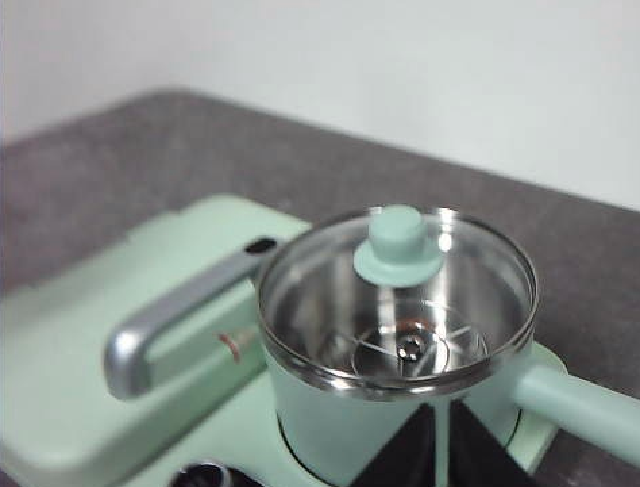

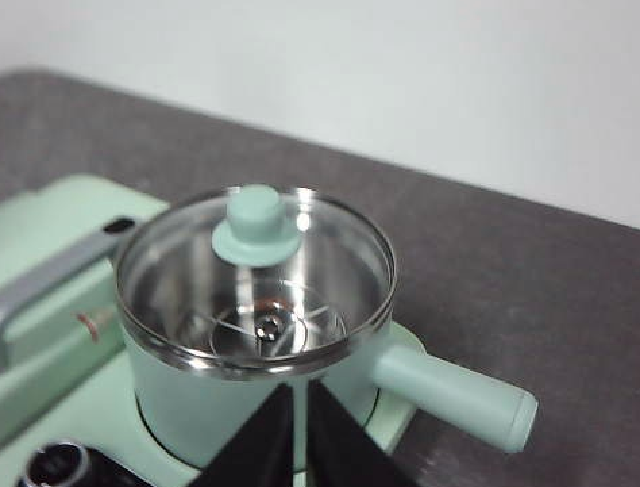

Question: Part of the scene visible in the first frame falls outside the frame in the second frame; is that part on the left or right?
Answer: left

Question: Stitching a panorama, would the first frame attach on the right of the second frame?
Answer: no

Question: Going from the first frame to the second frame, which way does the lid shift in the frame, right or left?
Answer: left

